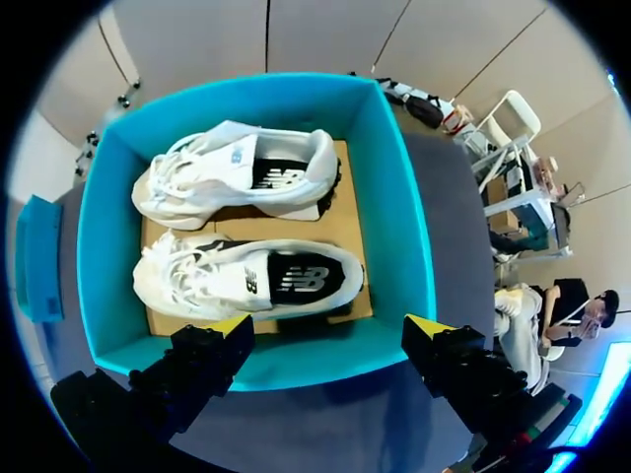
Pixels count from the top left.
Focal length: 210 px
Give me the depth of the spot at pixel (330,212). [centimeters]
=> about 29.7 centimeters
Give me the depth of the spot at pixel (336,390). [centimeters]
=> about 26.2 centimeters
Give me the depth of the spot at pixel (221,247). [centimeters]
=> about 19.0 centimeters
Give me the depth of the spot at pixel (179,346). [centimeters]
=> about 6.1 centimeters
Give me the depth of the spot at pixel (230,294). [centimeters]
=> about 16.7 centimeters
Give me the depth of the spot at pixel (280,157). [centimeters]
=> about 24.5 centimeters
